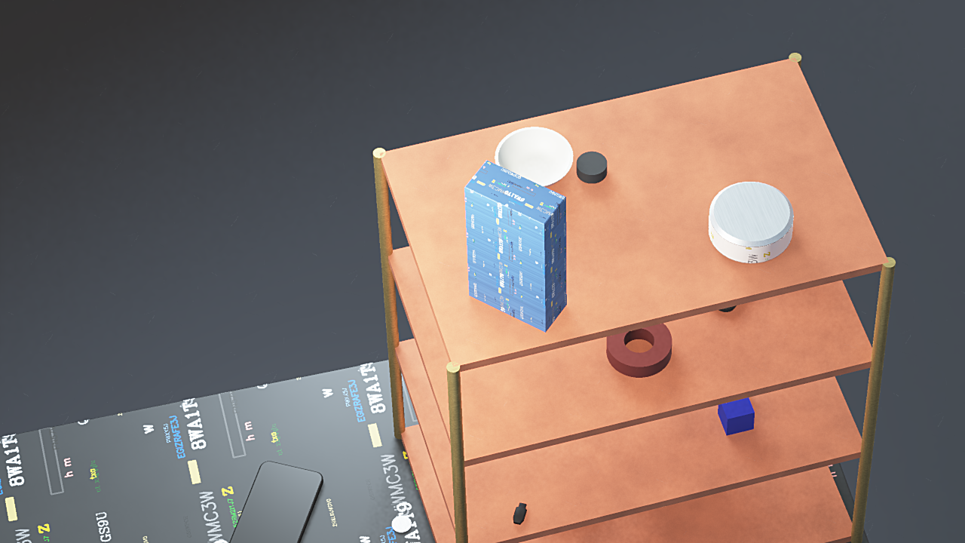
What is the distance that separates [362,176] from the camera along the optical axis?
16.997 feet

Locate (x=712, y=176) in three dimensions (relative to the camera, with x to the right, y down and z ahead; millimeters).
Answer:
(237, -98, 3452)

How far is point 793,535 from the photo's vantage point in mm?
3768

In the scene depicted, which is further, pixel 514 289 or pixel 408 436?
pixel 408 436

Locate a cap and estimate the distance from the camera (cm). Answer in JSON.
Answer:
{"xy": [592, 167], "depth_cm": 344.4}

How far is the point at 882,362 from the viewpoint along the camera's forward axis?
11.492 feet

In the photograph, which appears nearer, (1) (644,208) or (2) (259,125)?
(1) (644,208)

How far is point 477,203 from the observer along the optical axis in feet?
10.61

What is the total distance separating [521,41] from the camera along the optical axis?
210.52 inches

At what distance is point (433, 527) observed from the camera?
378.6 cm

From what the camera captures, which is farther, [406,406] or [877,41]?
[877,41]

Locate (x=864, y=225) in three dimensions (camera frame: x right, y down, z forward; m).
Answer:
(0.389, -0.047, 3.407)

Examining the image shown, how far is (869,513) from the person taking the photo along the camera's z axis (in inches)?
187.92

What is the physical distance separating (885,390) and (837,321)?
1390mm

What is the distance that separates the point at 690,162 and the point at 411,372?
1.472 ft

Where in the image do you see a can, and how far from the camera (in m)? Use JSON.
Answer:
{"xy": [751, 222], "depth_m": 3.368}

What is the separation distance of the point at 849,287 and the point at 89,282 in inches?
45.17

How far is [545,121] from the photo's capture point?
3.50m

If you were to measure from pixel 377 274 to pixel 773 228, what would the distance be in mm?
1758
